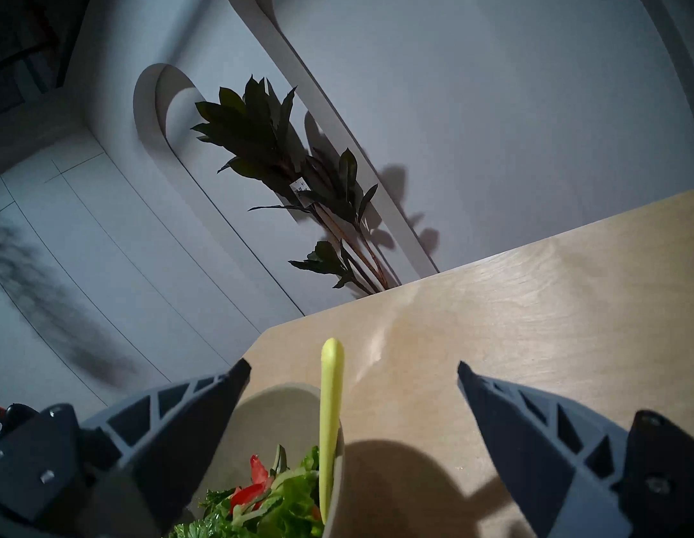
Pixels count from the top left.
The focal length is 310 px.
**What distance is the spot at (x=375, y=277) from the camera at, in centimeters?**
The spot at (x=375, y=277) sits about 173.8 centimeters away.

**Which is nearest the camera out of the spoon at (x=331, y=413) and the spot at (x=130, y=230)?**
The spoon at (x=331, y=413) is closer.

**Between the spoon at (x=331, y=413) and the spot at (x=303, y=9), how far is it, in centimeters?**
roughly 173.7 centimeters

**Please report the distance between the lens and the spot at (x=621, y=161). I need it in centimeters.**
Approximately 99.5 centimeters.

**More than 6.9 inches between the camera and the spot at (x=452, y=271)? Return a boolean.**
true

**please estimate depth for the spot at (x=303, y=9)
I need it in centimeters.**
That's 131.1 centimeters.

